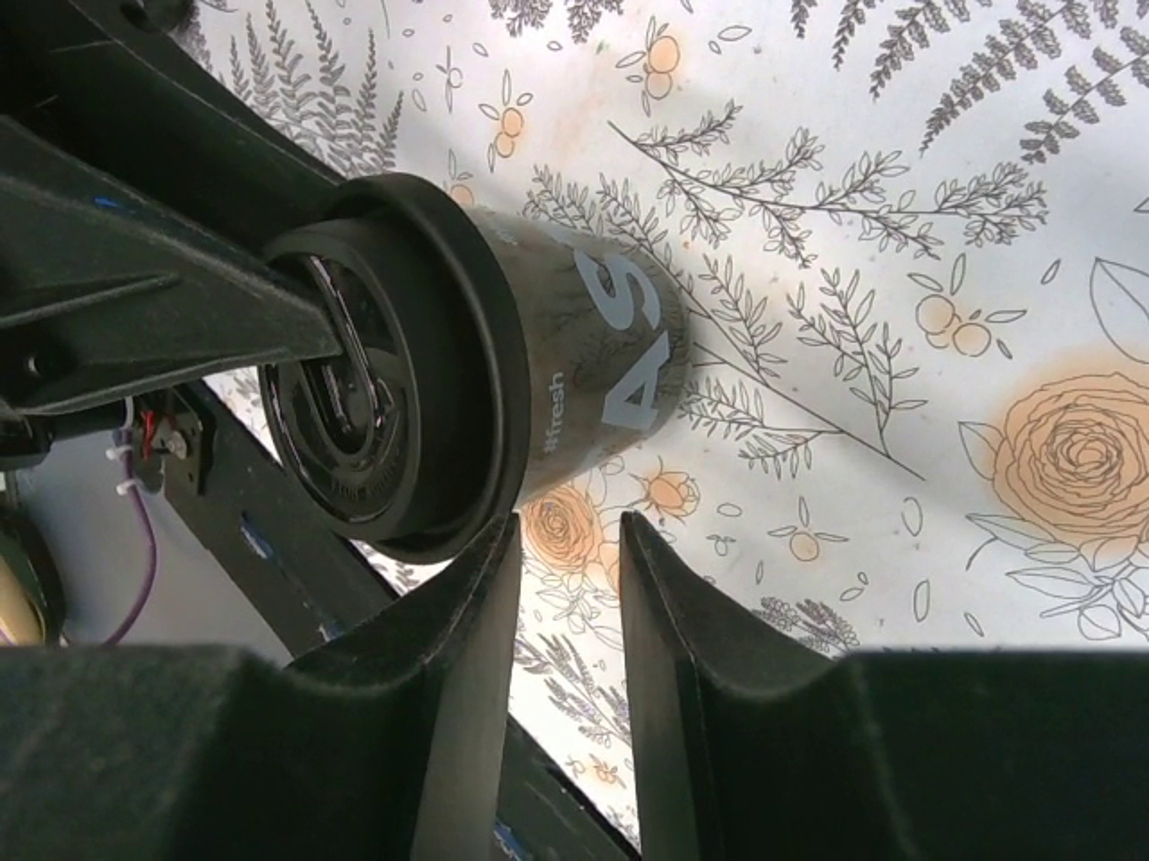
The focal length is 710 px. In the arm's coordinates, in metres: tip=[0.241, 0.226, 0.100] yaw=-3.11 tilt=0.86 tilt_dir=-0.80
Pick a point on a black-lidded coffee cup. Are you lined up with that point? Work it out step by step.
Black-lidded coffee cup: at (516, 348)
Spot straight below the gripper: (749, 437)
Offset right in the picture ≈ -0.008 m
Offset up in the picture ≈ 0.038 m
Picture right, in the arm's axes = (cos(yaw), sin(yaw)) = (cos(-3.11), sin(-3.11)) = (-1.000, -0.032)
Picture up, in the arm's axes = (-sin(yaw), cos(yaw)) = (0.032, -1.000)
Move = offset right × picture right + offset up × picture up = -0.008 × (-1.000, -0.032) + 0.038 × (0.032, -1.000) = (0.009, -0.038) m
Goal = tip + move = (0.241, 0.226) + (0.009, -0.038) = (0.250, 0.188) m
Distance to move = √(0.009² + (-0.038)²) = 0.039 m
Lined up (within 0.02 m)? 0.039 ≥ 0.02, so no
